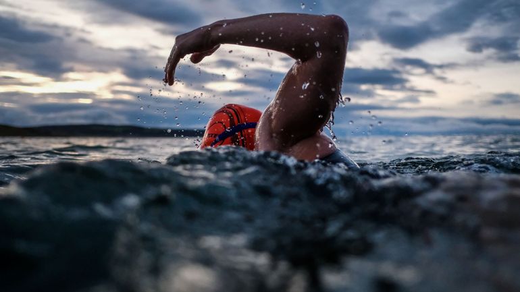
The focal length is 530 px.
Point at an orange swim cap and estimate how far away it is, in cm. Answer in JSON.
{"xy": [231, 127], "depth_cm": 138.5}
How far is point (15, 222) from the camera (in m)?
0.605
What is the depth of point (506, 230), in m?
0.590
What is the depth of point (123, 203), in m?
0.649
